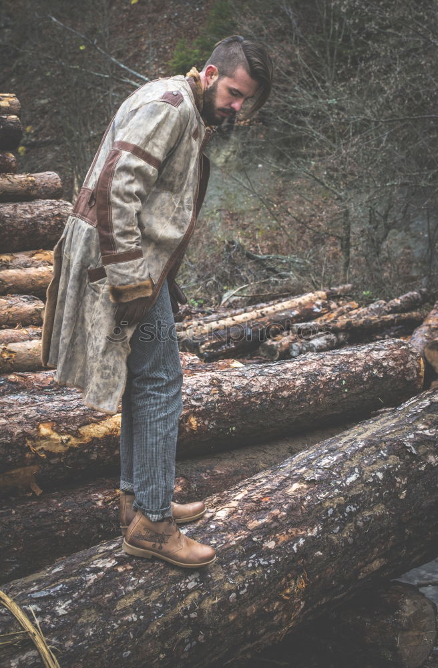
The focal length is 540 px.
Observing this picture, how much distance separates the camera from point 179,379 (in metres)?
2.44

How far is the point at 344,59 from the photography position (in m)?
11.7

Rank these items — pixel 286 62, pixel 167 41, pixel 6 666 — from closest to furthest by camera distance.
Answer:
1. pixel 6 666
2. pixel 286 62
3. pixel 167 41

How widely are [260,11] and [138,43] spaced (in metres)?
5.85

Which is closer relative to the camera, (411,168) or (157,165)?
(157,165)

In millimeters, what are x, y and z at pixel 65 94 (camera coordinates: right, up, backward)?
(-4172, 6489, -14562)

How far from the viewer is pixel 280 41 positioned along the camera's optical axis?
1176cm

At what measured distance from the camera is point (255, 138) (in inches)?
520

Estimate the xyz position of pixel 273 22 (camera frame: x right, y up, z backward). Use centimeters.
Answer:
(118, 678, -1169)

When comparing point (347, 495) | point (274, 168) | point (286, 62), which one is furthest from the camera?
point (274, 168)

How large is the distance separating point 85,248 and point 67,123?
12763 millimetres

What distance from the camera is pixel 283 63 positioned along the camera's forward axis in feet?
34.4

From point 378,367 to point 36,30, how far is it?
15412 mm

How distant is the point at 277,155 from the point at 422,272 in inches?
220

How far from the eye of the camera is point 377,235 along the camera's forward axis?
927 cm

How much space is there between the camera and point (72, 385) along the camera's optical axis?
7.80 feet

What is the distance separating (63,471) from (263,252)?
8640 millimetres

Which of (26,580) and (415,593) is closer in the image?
(26,580)

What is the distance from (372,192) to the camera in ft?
28.5

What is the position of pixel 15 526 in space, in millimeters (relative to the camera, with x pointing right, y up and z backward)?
(-1148, -1080, -3023)

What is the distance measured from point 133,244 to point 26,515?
186 cm

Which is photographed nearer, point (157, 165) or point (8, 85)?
point (157, 165)

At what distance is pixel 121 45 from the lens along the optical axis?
53.5 ft
